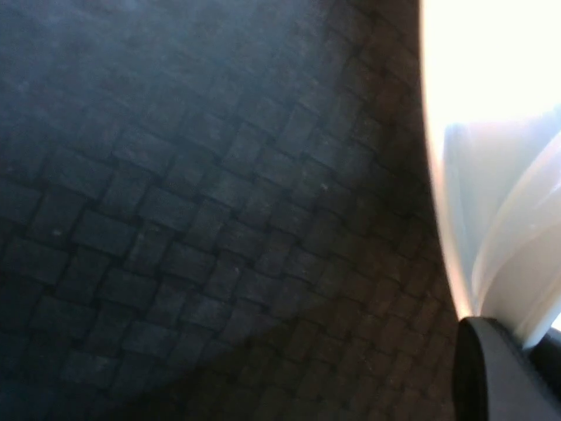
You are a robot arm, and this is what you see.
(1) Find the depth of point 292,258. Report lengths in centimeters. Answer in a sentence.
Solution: The depth of point 292,258 is 14.3 centimeters.
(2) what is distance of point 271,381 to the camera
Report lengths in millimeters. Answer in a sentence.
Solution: In camera coordinates, point 271,381 has a depth of 149 millimeters.
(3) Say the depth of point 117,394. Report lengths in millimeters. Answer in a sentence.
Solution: The depth of point 117,394 is 130 millimeters.
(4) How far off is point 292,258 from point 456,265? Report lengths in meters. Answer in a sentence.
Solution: The 3D distance between point 456,265 and point 292,258 comes to 0.043 meters.
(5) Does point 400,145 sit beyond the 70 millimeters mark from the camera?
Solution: Yes
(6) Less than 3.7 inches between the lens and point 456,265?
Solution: No
